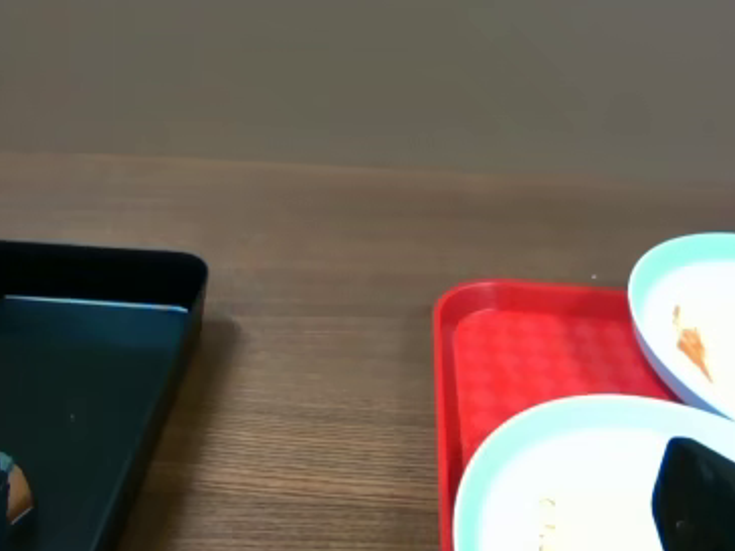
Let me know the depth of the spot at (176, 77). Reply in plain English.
The spot at (176, 77) has a depth from the camera of 0.567 meters.

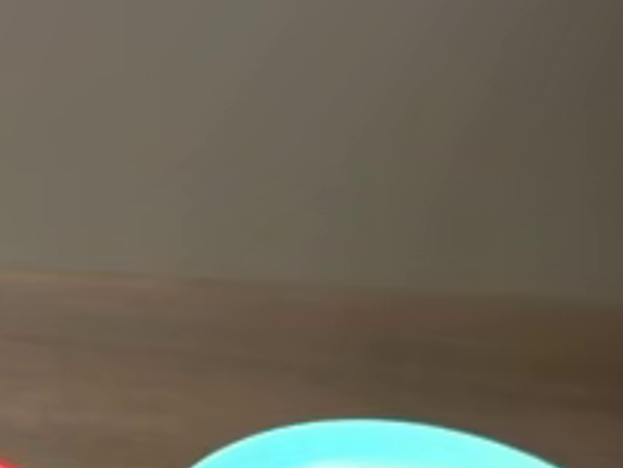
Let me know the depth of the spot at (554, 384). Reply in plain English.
The spot at (554, 384) has a depth from the camera of 0.560 meters.

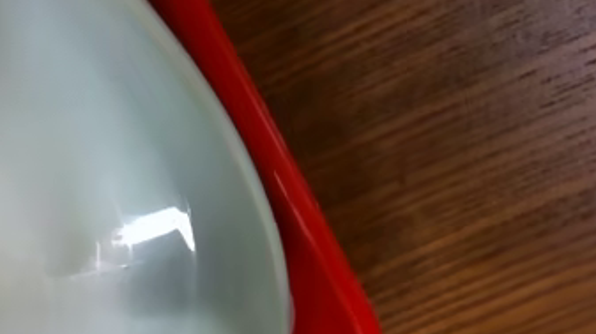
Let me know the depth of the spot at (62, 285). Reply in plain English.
The spot at (62, 285) has a depth from the camera of 0.104 meters.

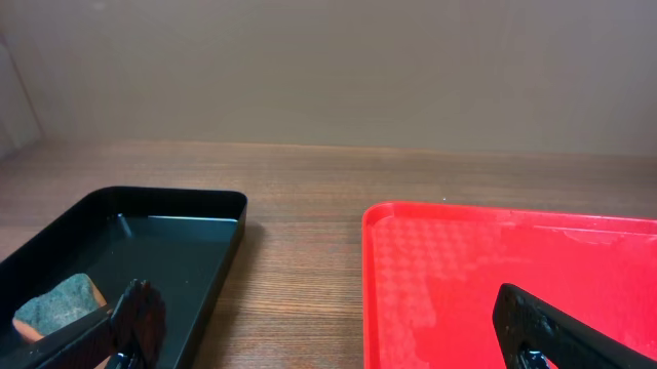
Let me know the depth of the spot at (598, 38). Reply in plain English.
The spot at (598, 38) has a depth from the camera of 0.522 meters.

